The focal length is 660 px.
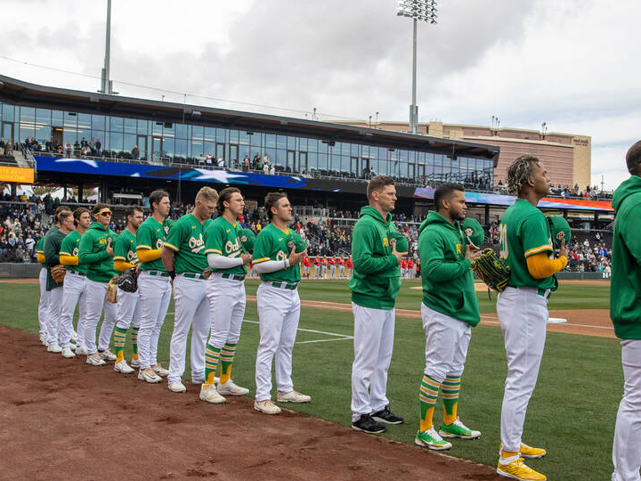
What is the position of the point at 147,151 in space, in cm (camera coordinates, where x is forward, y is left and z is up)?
(4908, 1256, 646)

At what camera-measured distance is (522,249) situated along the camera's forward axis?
449 centimetres

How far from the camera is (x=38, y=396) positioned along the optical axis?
287 inches

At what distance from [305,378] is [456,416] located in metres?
2.84

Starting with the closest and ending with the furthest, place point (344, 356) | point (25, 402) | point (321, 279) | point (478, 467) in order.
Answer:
point (478, 467), point (25, 402), point (344, 356), point (321, 279)

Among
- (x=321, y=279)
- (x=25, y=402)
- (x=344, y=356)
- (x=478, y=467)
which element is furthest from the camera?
(x=321, y=279)

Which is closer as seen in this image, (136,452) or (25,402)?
(136,452)

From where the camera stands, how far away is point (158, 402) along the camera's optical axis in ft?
23.1

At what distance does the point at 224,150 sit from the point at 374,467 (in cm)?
4841

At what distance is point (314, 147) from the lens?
55.6 metres

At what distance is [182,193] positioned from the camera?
48.3 metres

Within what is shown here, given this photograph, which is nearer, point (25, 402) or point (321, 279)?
point (25, 402)

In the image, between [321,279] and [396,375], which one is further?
[321,279]

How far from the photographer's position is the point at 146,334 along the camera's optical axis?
27.7 feet

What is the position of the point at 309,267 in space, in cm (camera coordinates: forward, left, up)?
(3861, 61, -160)

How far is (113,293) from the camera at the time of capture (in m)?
9.09

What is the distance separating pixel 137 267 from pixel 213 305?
2.40 meters

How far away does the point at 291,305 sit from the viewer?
6.76 m

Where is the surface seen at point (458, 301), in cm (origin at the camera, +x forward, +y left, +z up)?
(527, -113, -50)

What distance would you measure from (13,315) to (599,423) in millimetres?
14125

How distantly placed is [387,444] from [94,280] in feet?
19.5

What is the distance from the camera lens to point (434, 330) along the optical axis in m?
5.35

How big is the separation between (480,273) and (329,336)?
7.54 meters
